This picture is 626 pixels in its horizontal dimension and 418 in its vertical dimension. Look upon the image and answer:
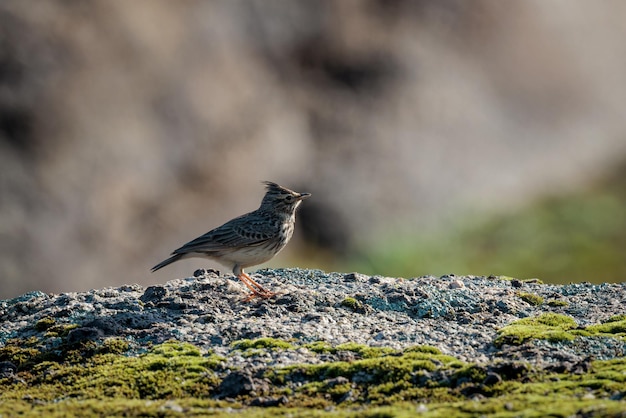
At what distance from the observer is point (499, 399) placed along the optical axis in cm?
977

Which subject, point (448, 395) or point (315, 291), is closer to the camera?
point (448, 395)

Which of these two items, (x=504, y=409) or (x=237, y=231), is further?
(x=237, y=231)

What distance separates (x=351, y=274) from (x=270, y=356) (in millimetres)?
4611

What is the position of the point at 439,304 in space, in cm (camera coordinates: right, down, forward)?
(183, 138, 1408)

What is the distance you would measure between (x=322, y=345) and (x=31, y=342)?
13.4 feet

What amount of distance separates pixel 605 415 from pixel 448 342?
389 centimetres

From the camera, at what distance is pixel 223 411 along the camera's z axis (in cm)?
992

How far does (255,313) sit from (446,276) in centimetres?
420

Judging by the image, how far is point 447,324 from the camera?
1334 centimetres

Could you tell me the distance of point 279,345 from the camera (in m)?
12.0

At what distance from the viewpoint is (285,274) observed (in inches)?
656

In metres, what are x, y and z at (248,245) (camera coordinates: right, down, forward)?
(-1.08, 0.61, 16.25)

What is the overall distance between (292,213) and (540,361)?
22.8ft

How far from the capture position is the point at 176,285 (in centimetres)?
1522

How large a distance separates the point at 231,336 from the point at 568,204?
17945 millimetres

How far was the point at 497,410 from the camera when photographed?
30.2 ft

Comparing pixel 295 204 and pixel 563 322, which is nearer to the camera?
pixel 563 322

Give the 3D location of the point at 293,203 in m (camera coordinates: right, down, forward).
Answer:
(-0.34, -0.10, 17.23)

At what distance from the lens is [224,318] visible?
13.4 metres

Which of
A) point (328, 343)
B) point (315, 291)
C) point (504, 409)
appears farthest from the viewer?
point (315, 291)

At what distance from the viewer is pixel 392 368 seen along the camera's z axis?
1088 cm

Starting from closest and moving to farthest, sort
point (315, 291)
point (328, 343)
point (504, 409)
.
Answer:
1. point (504, 409)
2. point (328, 343)
3. point (315, 291)
